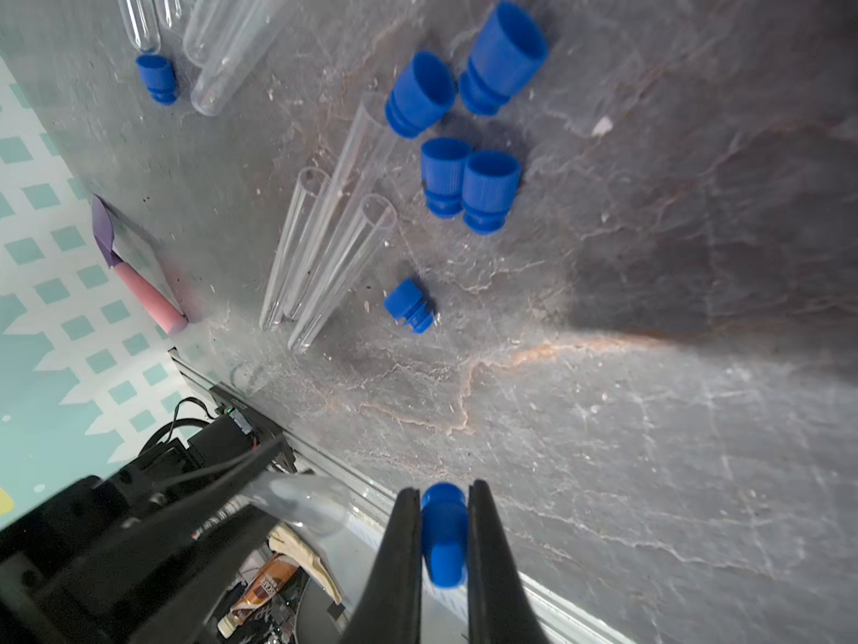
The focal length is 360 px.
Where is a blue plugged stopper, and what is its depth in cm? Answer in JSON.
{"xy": [421, 99], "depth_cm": 9.9}
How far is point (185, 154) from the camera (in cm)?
24.4
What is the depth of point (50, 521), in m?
0.147
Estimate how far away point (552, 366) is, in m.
0.132
